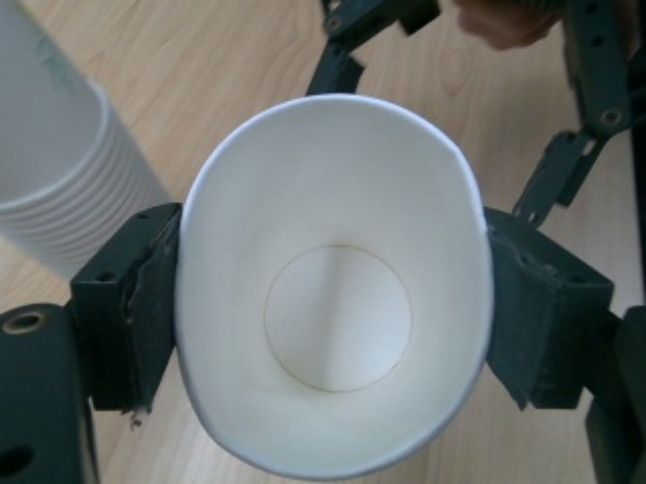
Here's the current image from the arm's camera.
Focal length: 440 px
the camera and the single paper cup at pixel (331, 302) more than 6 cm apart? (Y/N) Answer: Y
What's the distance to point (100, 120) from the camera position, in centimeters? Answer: ~16.7 cm
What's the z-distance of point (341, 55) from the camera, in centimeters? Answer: ~16.7 cm
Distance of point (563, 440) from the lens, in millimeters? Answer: ~194 mm
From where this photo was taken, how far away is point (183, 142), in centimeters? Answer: ~29.2 cm
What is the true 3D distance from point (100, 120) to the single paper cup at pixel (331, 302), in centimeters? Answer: ~11.7 cm
